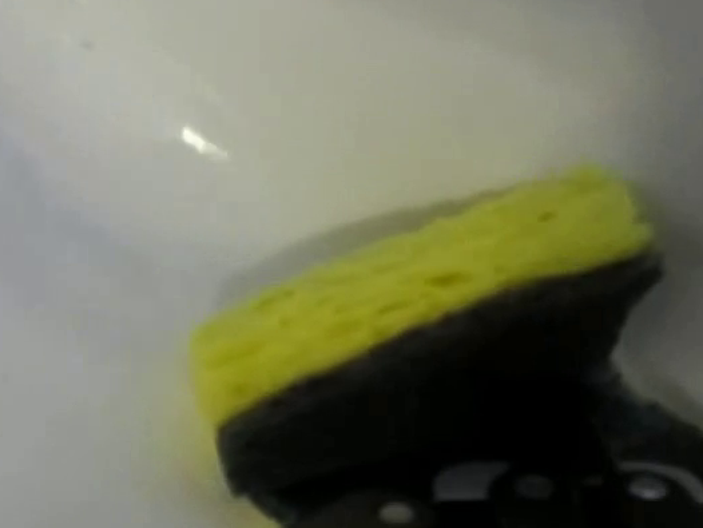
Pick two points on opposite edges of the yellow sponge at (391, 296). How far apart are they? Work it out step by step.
Real size ≈ 7.1 cm
Edges: (194, 377), (630, 198)
Apparent size = √((630 − 194)² + (377 − 198)²) = 471 px
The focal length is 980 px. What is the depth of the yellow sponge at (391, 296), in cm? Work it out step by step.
Depth = focal length × real size ÷ apparent size = 980 × 7.1 ÷ 471 = 14.8 cm
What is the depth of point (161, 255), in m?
0.17
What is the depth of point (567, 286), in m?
0.14
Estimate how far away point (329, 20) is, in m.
0.14
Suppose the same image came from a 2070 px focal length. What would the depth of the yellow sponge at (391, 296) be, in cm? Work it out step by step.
Depth = focal length × real size ÷ apparent size = 2070 × 7.1 ÷ 471 = 31.2 cm
